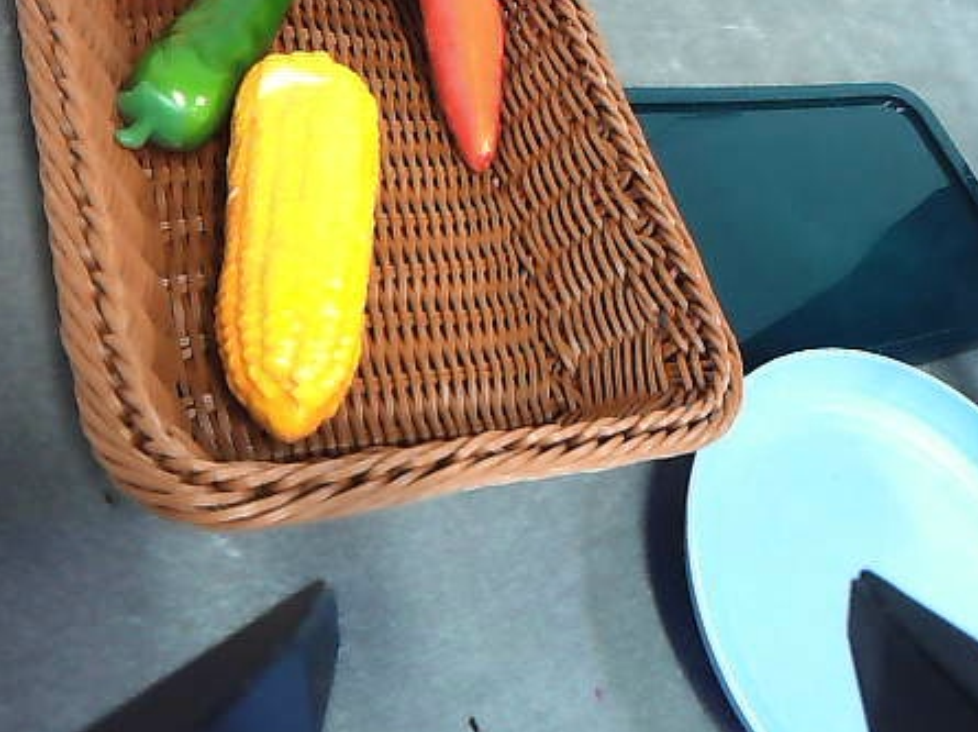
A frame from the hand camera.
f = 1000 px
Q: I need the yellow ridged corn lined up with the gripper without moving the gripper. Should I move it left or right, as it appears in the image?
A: Right
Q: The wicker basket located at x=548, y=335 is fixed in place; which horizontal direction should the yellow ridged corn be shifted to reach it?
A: Right
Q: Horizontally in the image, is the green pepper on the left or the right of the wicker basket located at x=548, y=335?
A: Left
